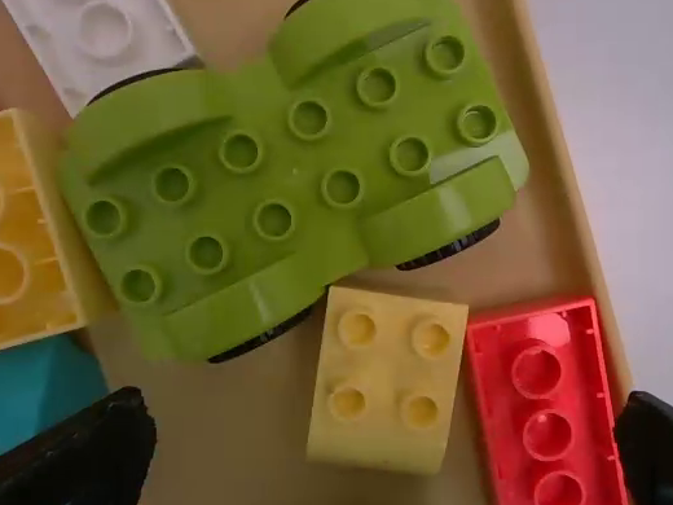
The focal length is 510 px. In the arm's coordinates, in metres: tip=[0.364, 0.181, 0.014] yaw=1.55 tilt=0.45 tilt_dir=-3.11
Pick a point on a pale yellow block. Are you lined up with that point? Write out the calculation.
Pale yellow block: pixel (387, 380)
Where the gripper would land: (384, 387)
Error right in the image ≈ 0.000 m
Error up in the image ≈ 0.002 m
Image right, in the arm's axes = (cos(yaw), sin(yaw)) = (cos(1.55), sin(1.55)) = (0.021, 1.000)
Image up, in the arm's axes = (-sin(yaw), cos(yaw)) = (-1.000, 0.021)
Move = error right × image right + error up × image up = 0.000 × (0.021, 1.000) + 0.002 × (-1.000, 0.021) = (-0.002, 0.000) m
Goal = tip + move = (0.364, 0.181) + (-0.002, 0.000) = (0.362, 0.181) m
Length of the move = √((-0.002)² + 0.000²) = 0.002 m
Lined up (within 0.02 m)? 0.002 < 0.02, so yes
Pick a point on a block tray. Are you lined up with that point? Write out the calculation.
Block tray: pixel (227, 430)
Where the gripper would land: (384, 387)
Error right in the image ≈ -0.043 m
Error up in the image ≈ -0.017 m
Image right, in the arm's axes = (cos(yaw), sin(yaw)) = (cos(1.55), sin(1.55)) = (0.021, 1.000)
Image up, in the arm's axes = (-sin(yaw), cos(yaw)) = (-1.000, 0.021)
Move = error right × image right + error up × image up = -0.043 × (0.021, 1.000) + (-0.017) × (-1.000, 0.021) = (0.016, -0.043) m
Goal = tip + move = (0.364, 0.181) + (0.016, -0.043) = (0.380, 0.138) m
Length of the move = √(0.016² + (-0.043)²) = 0.046 m
Lined up (within 0.02 m)? 0.046 ≥ 0.02, so no
